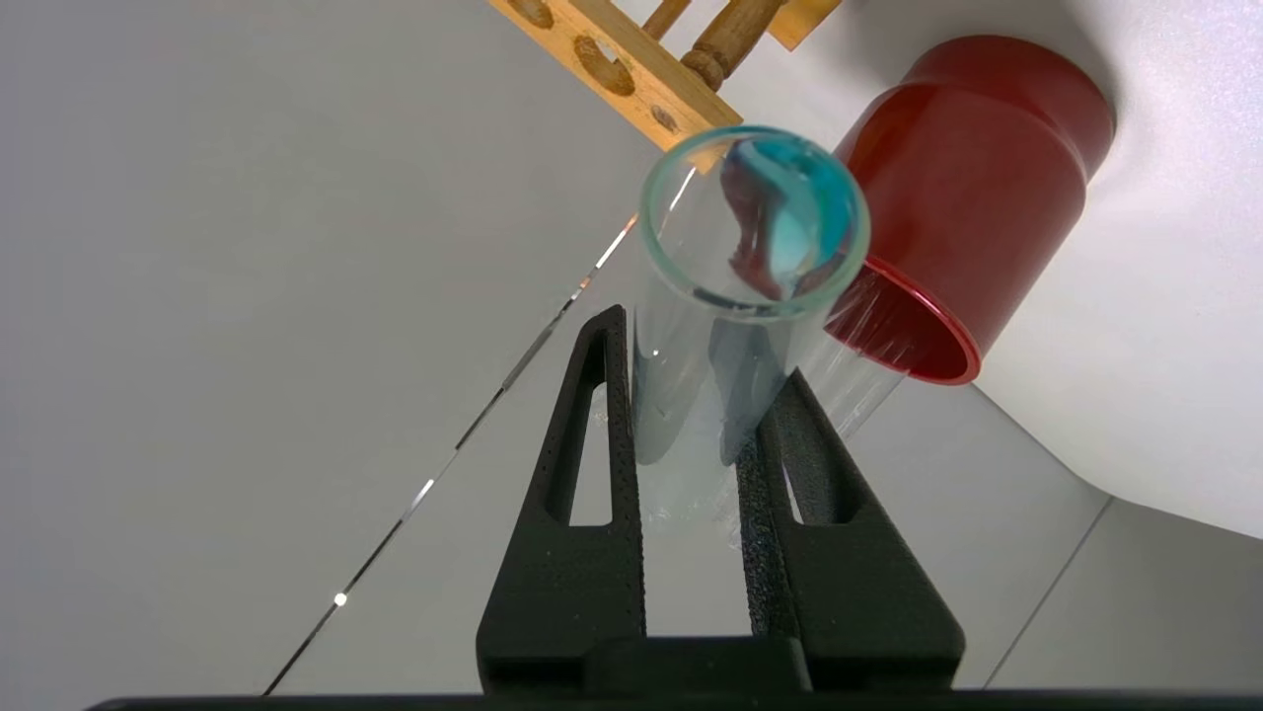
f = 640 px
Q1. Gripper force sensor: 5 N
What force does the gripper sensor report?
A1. The gripper force sensor reports 5 N.

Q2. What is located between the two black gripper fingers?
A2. A clear glass tube

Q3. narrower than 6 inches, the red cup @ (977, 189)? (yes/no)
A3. yes

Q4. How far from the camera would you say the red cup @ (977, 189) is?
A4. 7.2 inches

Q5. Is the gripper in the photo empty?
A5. No, the gripper is not empty.

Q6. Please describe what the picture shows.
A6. A black two-fingered gripper holds a clear glass tube near a red cylindrical container and a wooden rack with round holes, against a plain pale background.

